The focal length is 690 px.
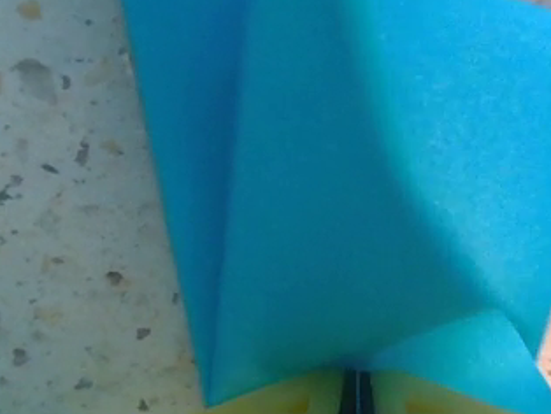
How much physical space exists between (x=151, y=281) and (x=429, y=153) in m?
0.039

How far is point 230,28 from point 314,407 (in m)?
0.044

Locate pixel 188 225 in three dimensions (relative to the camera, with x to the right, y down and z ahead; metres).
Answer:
(-0.010, 0.002, 0.084)

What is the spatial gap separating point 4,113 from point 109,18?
1.5cm

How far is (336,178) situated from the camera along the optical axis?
3.41 inches

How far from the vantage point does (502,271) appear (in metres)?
0.100

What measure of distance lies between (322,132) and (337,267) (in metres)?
0.018

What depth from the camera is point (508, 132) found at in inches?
3.66

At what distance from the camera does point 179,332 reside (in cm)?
9.2

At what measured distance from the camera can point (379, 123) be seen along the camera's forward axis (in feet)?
0.281

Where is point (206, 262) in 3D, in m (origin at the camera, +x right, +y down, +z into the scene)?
(-0.008, 0.007, 0.086)

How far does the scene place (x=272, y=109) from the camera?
0.082m

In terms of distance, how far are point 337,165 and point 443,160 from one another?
15 millimetres

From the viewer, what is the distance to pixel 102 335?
0.088m

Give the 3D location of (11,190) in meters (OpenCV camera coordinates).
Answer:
(-0.029, -0.002, 0.079)

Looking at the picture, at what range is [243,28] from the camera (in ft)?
0.257

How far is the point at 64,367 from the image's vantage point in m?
0.088
